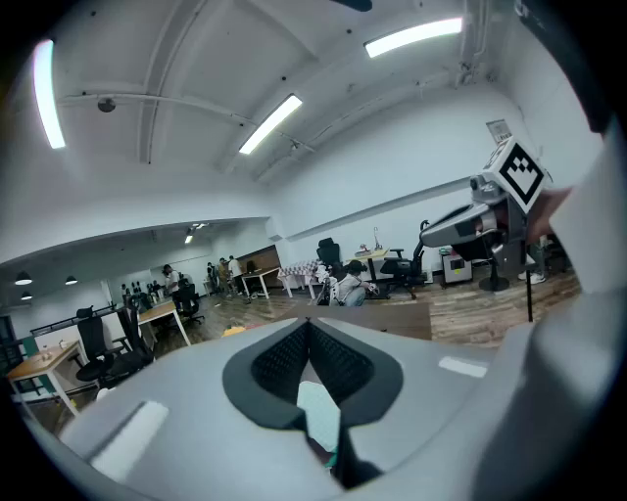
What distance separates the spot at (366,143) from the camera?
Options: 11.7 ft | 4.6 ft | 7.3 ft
7.3 ft
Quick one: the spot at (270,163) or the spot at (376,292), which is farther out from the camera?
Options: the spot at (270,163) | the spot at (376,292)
the spot at (270,163)
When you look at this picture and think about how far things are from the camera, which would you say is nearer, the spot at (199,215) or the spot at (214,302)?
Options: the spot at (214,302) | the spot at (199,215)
the spot at (199,215)
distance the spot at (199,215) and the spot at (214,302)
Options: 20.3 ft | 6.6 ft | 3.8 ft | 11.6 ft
11.6 ft
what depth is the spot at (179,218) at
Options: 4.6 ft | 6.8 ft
6.8 ft
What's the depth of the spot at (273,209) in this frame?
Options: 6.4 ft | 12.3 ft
12.3 ft
